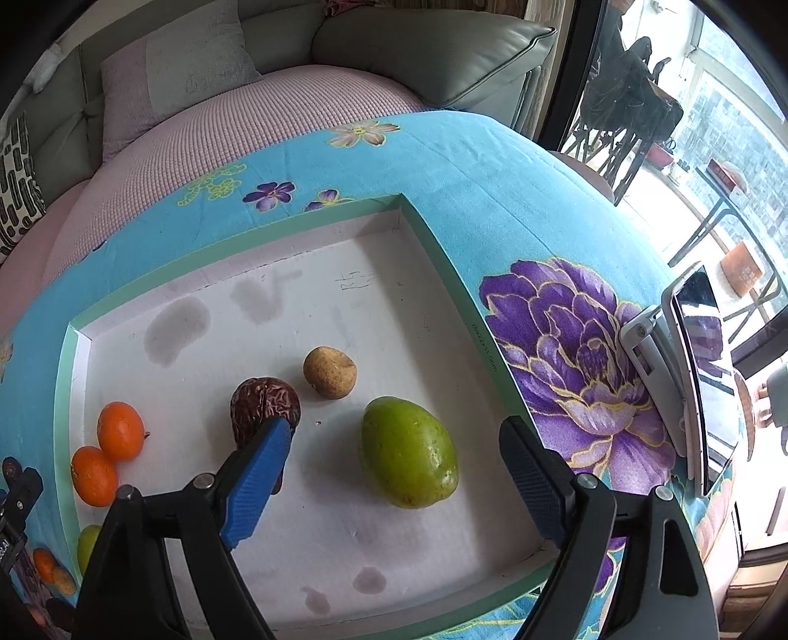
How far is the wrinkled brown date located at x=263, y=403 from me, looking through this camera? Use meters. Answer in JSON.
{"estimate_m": 0.120}
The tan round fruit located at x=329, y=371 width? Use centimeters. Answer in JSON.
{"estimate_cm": 2.7}
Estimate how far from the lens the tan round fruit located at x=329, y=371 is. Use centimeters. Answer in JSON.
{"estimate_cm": 13.5}
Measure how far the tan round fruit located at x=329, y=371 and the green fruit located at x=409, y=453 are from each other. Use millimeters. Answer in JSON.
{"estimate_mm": 52}
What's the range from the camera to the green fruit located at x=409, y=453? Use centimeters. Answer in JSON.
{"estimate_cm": 10.8}
